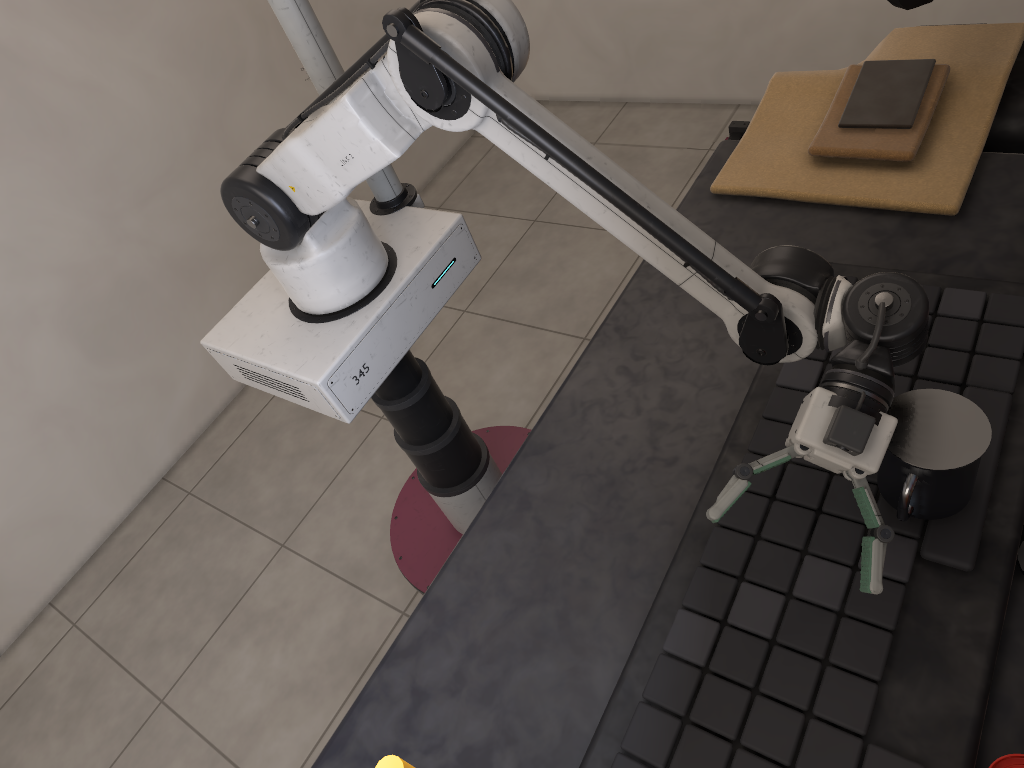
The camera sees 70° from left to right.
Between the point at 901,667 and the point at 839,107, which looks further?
the point at 839,107

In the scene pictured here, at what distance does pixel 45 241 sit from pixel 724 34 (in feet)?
7.81

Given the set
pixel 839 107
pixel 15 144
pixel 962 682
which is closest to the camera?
pixel 962 682

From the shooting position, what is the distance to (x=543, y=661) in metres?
0.84

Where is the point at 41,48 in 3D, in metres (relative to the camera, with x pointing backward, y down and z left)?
(-1.982, -0.904, 1.267)

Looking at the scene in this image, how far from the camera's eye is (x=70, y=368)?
2233 millimetres

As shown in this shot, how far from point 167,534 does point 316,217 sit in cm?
172.0

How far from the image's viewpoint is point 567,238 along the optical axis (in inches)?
106.60

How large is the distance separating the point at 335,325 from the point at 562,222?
1.80 meters

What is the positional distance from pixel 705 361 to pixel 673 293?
155 millimetres

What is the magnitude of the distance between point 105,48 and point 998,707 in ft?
8.19

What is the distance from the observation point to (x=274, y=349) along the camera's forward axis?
112.9cm

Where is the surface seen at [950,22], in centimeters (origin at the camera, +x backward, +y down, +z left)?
(-230.6, -113.2, -137.4)

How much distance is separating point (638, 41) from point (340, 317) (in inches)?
92.02

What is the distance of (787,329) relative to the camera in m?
0.73

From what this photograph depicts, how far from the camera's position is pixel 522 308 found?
253.6 cm

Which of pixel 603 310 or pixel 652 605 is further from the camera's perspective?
pixel 603 310

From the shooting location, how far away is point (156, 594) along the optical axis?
2.23 metres

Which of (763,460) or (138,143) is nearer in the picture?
(763,460)

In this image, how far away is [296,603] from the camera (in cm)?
204.1

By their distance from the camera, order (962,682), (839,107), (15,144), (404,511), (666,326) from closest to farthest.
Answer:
1. (962,682)
2. (666,326)
3. (839,107)
4. (404,511)
5. (15,144)

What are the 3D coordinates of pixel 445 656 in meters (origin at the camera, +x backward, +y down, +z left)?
(-0.882, 0.327, 0.080)

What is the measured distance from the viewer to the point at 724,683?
2.415 ft
